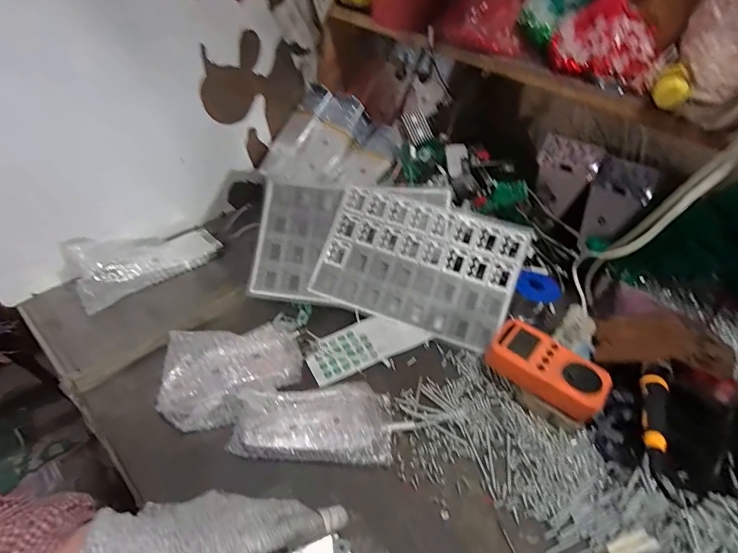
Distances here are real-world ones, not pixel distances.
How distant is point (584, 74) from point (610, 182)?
0.569ft

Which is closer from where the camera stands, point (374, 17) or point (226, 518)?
point (226, 518)

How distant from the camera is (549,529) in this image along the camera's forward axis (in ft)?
1.297

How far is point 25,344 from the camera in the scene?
1.165m

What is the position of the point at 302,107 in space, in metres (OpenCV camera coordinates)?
(-0.110, -0.280, 0.680)

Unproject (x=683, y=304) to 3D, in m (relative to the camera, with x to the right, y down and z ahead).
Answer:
(0.410, 0.036, 0.534)

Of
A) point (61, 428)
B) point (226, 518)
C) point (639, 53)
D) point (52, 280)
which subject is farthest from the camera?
point (61, 428)

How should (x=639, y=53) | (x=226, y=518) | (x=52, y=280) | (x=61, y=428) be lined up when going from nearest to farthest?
(x=226, y=518) → (x=639, y=53) → (x=52, y=280) → (x=61, y=428)

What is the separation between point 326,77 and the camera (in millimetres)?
700

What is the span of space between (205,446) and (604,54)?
583 millimetres

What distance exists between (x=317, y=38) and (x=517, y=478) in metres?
0.688

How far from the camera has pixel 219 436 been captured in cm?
43.0

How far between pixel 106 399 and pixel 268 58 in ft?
1.688

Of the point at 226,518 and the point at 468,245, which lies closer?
the point at 226,518

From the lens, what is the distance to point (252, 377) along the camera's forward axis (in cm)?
45.4

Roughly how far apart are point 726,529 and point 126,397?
63.0cm

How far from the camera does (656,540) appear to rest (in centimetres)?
37.8

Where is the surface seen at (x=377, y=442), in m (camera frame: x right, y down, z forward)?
(0.009, 0.175, 0.431)

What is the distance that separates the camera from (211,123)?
0.607 meters

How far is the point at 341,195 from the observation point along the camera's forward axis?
1.934ft

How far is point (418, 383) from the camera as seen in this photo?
497mm

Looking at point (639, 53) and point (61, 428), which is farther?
point (61, 428)

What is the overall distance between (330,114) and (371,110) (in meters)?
0.075
